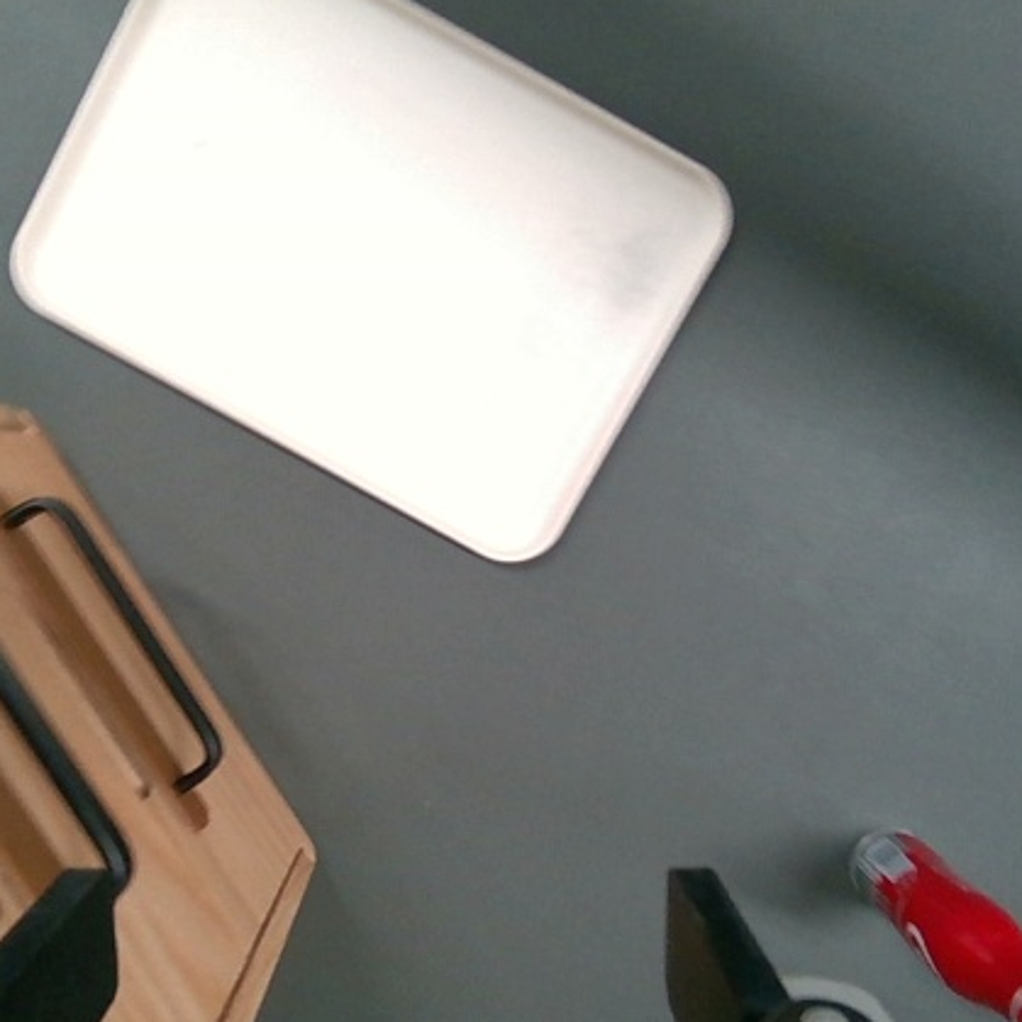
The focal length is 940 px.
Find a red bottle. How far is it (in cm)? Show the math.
Position in the image: (954, 928)
Edges: (933, 970), (997, 906)
Size in the image = √((997 - 933)² + (970 - 906)²) = 91 px
Real size ≈ 5.0 cm
Distance = focal length × real size / size in the image = 940 × 5.0 / 91 = 51.6 cm
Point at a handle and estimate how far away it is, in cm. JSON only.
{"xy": [50, 503], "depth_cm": 46.7}
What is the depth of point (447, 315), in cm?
58.0
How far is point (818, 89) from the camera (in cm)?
56.0
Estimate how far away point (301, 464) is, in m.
0.591
